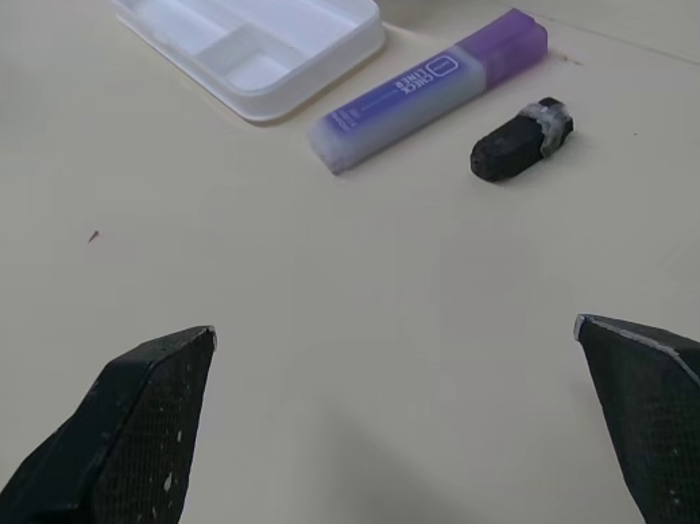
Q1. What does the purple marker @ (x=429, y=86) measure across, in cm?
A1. Somewhere near 2.4 cm.

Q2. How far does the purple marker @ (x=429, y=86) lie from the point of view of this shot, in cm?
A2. Approximately 22.6 cm.

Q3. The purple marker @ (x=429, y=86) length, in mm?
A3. 115 mm, roughly.

